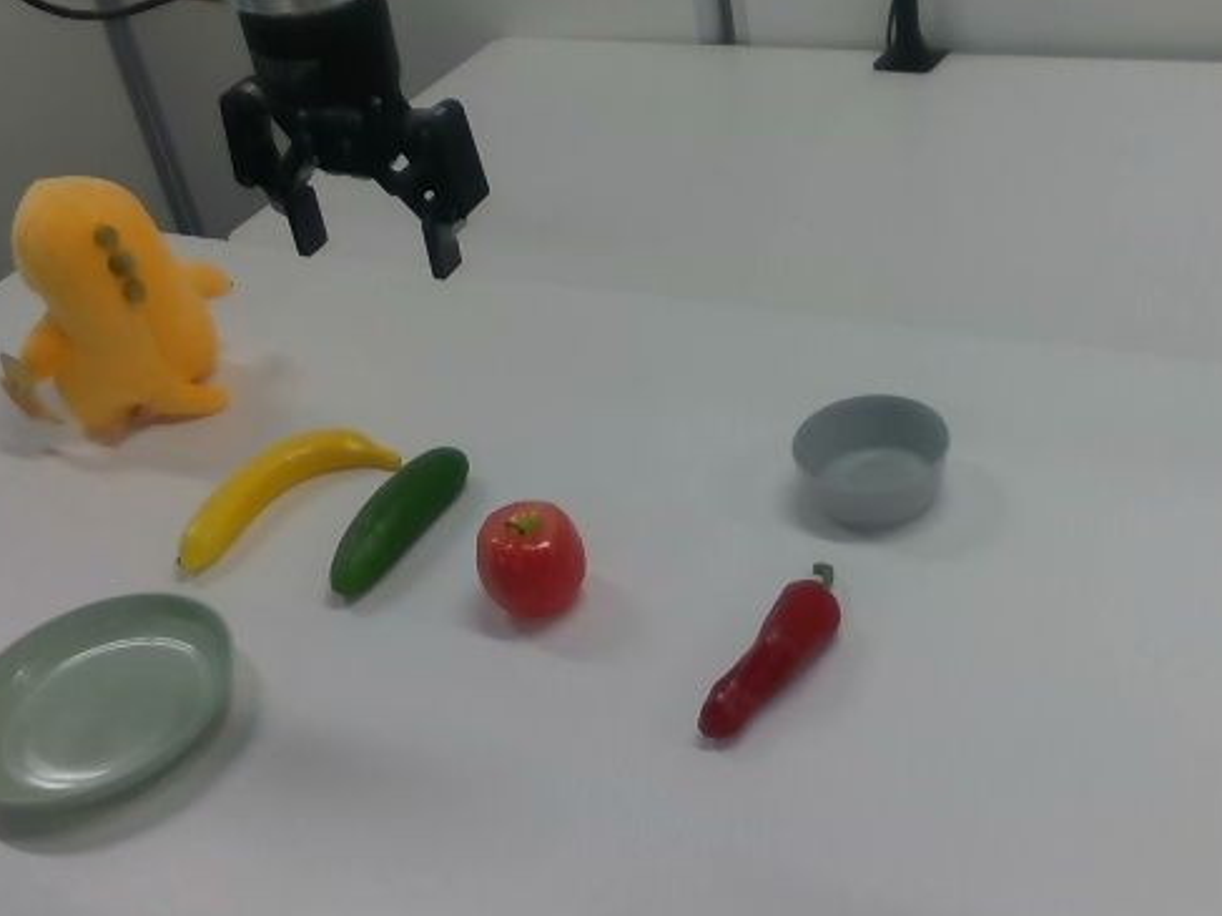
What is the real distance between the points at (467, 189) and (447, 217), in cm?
2.0
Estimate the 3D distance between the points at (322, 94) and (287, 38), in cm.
3.3
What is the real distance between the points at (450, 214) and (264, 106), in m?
0.124
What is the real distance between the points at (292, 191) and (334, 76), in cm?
11.0
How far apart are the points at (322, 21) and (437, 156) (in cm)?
8.9
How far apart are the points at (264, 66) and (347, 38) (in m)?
0.047
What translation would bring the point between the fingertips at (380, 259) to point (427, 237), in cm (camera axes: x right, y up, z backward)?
3.5, 0.9, 4.2
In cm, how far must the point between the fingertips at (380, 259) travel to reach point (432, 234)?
5.9
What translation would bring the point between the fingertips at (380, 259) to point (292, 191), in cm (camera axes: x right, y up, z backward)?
-4.6, 3.7, 1.9
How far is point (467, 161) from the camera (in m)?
0.823
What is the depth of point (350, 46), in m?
0.776
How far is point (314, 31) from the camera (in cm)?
76.4
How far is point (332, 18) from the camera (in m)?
0.772
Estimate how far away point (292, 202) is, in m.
0.877
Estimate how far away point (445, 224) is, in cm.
84.0
